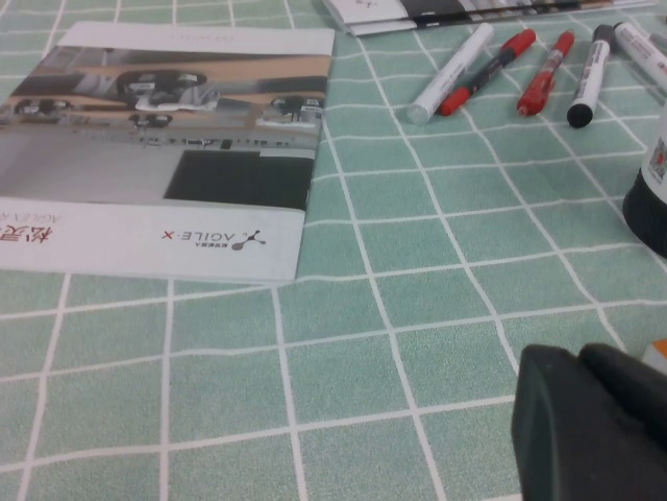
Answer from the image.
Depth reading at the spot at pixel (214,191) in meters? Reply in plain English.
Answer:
It's about 0.351 meters away.
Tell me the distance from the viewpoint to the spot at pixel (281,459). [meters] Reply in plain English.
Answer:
Somewhere near 0.234 meters.
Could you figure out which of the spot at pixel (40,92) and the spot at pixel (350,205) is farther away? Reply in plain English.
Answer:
The spot at pixel (40,92) is more distant.
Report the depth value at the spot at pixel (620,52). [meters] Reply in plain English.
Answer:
The depth is 0.498 meters.
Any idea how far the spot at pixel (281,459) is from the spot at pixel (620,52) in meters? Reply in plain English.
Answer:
Just about 0.431 meters.
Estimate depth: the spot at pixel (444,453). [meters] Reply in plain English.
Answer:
Estimated at 0.237 meters.
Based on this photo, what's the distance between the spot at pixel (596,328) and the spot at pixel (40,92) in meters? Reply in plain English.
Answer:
Roughly 0.381 meters.
